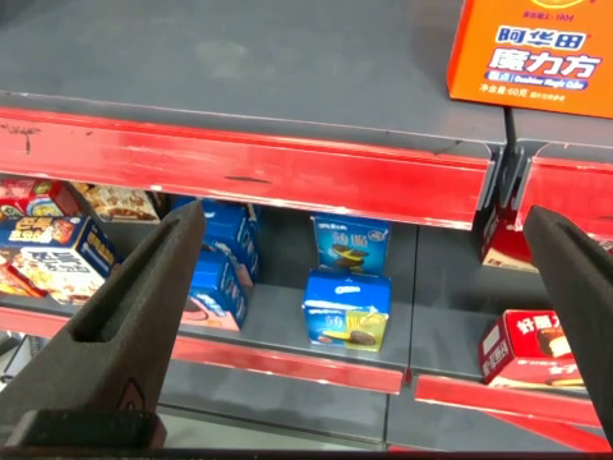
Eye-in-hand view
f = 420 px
**Question:** depth of point [87, 368]
Report lengths in centimetres. Digits only.
**Answer:** 7.2

**Question:** Tell me whether point [497, 352] is closer to the camera than point [98, 205].
**Answer:** yes

**Question:** Estimate the true distance between point [87, 368] and point [516, 109]. Report lengths in centimetres. Digits only.
**Answer:** 21.9

**Question:** Need to know if point [437, 59] is further from the camera than point [439, 170].
**Answer:** yes

